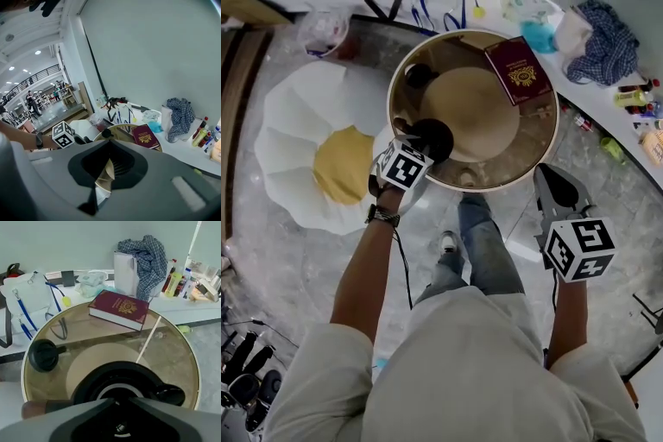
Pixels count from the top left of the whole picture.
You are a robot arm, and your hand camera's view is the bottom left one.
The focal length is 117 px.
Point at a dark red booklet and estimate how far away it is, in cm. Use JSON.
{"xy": [118, 309], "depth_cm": 45.6}
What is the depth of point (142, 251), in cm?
52.7
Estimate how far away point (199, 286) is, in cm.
87.4
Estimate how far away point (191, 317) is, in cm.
101.4
